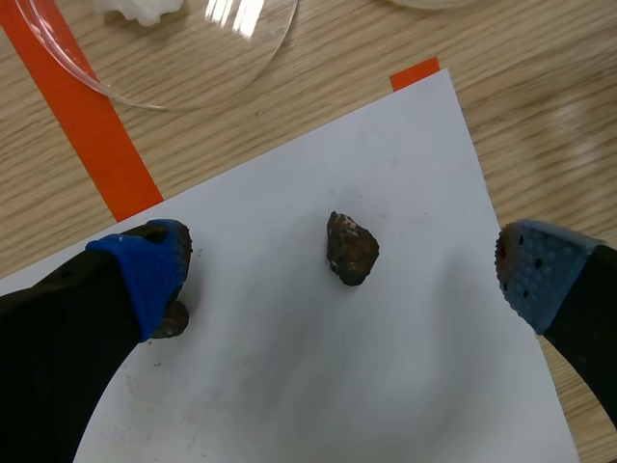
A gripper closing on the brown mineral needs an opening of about two centimetres.
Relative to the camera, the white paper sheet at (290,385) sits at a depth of seventeen centimetres.
